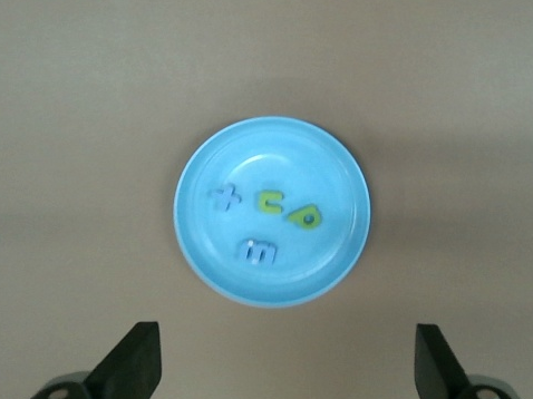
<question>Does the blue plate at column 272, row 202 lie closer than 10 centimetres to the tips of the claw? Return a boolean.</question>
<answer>false</answer>
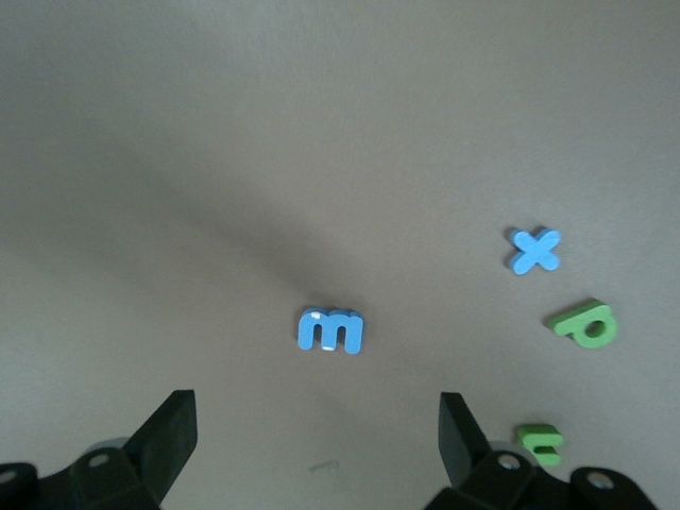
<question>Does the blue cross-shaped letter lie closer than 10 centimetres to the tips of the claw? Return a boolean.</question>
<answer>false</answer>
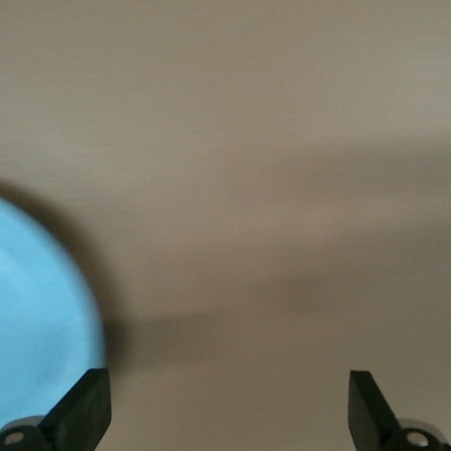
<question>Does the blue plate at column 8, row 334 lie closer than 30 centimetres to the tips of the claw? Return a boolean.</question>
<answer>true</answer>
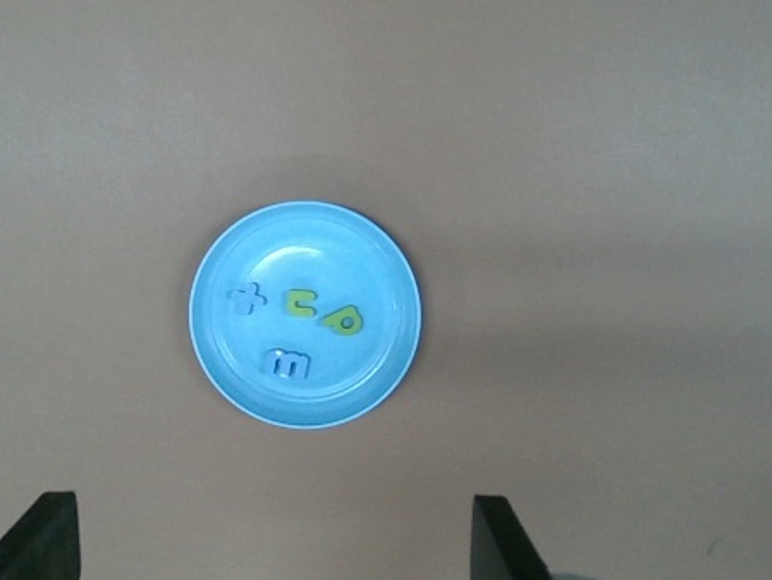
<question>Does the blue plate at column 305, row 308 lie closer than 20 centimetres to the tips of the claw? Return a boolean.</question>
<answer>false</answer>
